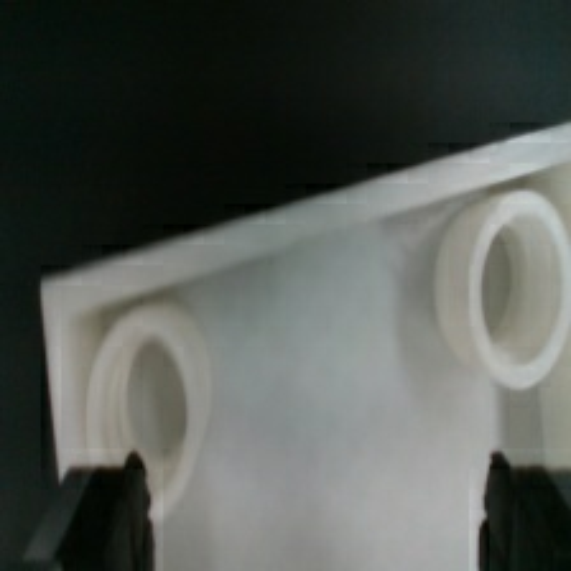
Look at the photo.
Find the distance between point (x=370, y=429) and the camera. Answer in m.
0.149
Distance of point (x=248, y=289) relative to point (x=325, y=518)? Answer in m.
0.055
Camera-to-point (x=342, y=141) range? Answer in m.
0.148
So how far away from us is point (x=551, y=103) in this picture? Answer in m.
0.151
